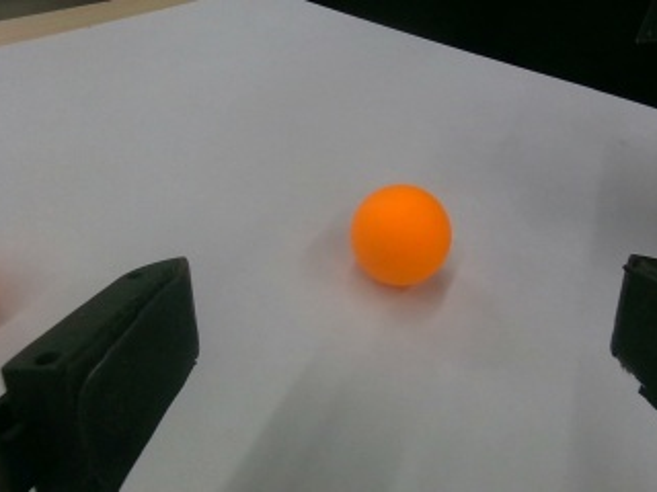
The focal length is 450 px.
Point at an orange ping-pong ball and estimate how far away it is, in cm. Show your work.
Pixel: (399, 230)
Endpoints: (401, 185), (401, 285)
Size in pixels = 285 - 185 = 100 px
Real size: about 3.8 cm
Depth = focal length * real size / size in pixels = 450 * 3.8 / 100 = 17.1 cm
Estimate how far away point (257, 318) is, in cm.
16.6
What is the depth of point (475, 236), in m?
0.218
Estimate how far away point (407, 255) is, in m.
0.163
